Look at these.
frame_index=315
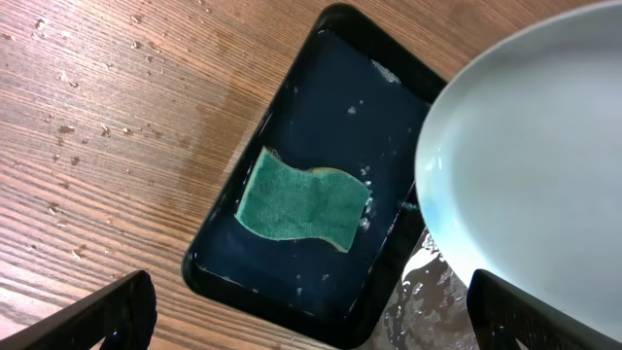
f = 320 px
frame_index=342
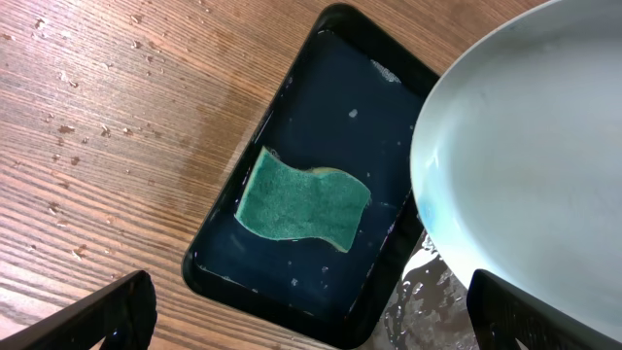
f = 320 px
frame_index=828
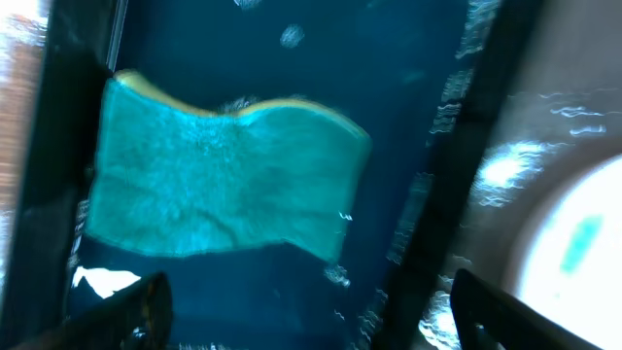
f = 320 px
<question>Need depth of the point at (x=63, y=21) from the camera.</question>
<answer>11.0 cm.</answer>
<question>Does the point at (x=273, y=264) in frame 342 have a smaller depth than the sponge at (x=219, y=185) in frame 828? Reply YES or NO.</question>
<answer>NO.</answer>
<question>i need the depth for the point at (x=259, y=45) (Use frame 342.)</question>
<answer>28.5 cm.</answer>
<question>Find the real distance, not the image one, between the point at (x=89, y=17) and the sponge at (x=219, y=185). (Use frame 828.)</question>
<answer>8.4 cm.</answer>
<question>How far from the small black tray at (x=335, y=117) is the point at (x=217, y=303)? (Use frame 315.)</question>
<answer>20.8 cm.</answer>
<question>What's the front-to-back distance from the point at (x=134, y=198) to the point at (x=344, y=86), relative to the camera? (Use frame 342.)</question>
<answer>4.7 cm.</answer>
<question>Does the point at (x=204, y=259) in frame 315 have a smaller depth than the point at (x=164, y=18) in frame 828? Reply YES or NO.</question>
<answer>NO.</answer>
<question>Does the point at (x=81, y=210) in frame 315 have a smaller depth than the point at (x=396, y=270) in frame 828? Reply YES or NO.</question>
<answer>NO.</answer>
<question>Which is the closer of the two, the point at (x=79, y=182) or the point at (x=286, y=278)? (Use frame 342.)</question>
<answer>The point at (x=79, y=182).</answer>
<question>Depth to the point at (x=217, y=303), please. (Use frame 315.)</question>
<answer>28.8 cm.</answer>
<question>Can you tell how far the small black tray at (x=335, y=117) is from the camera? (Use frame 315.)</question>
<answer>30.9 cm.</answer>
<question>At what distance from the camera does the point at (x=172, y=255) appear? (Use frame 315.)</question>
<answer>27.4 cm.</answer>
